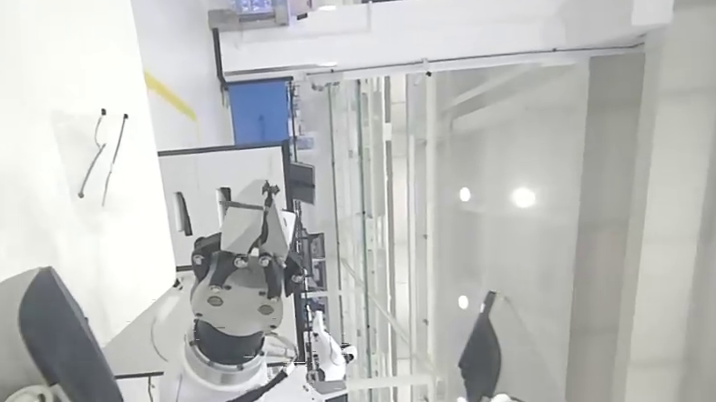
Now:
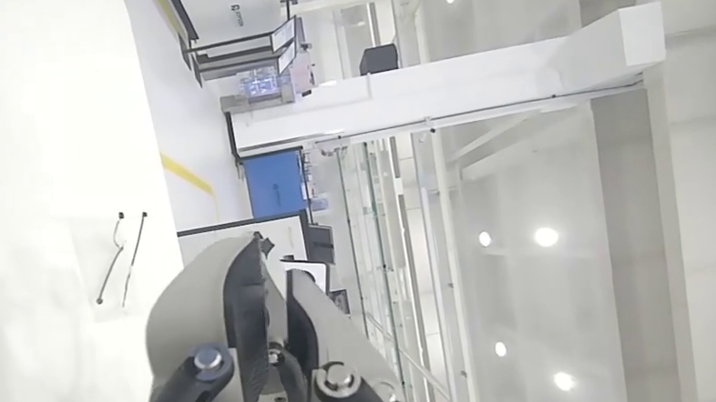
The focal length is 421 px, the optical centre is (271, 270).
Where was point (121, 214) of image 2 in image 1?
[103, 111]
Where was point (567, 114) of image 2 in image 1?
[565, 71]
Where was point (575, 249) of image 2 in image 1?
[548, 212]
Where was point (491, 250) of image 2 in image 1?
[469, 206]
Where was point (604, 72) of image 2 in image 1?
[607, 30]
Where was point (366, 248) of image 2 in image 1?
[348, 193]
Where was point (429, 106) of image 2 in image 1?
[429, 46]
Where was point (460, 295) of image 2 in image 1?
[432, 243]
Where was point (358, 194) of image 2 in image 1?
[345, 135]
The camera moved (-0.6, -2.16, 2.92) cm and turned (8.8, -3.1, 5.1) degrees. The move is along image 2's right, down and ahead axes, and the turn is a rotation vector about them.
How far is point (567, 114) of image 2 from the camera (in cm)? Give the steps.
Same point in image 1: (565, 71)
Lens distortion: small
Without the rotation = (565, 71) rotated by (-8.8, 3.1, -5.1) degrees = (564, 114)
Disparity in x = 564 - 567 = -3 px, too small to triangulate
Depth ≈ 282.9 cm
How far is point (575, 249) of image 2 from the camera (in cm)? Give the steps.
Same point in image 1: (548, 212)
Lens distortion: small
Without the rotation = (548, 212) rotated by (-8.8, 3.1, -5.1) degrees = (574, 250)
Disparity in x = 574 - 575 = -1 px, too small to triangulate
Depth ≈ 295.6 cm
